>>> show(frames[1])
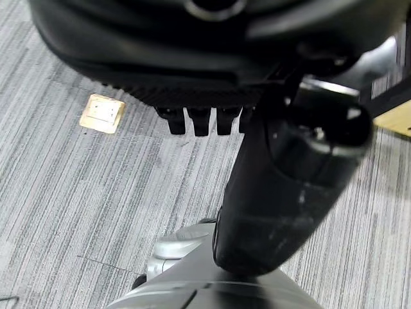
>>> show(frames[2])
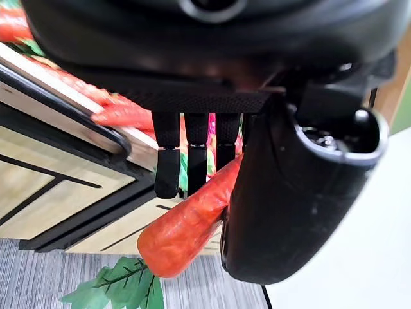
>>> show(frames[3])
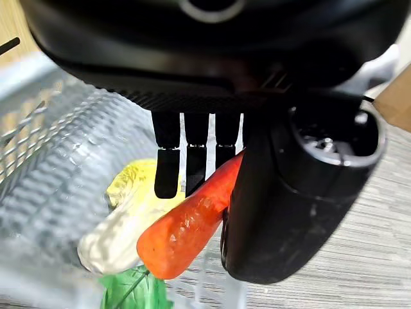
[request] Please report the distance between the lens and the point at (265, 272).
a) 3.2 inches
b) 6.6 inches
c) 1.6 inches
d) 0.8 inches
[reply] a
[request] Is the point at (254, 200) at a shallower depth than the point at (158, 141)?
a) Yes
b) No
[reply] a
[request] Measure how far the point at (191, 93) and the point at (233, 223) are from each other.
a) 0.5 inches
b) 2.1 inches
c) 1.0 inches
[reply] b
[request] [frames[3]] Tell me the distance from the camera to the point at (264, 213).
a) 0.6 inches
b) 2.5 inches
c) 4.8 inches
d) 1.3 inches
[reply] b
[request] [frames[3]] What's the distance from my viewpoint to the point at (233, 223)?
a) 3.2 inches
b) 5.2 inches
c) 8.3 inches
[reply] a
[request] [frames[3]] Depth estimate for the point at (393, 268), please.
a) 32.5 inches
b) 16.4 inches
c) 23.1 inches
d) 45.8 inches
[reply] a
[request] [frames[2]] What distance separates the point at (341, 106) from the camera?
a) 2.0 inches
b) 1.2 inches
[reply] a
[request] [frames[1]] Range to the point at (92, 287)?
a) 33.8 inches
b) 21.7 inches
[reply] b
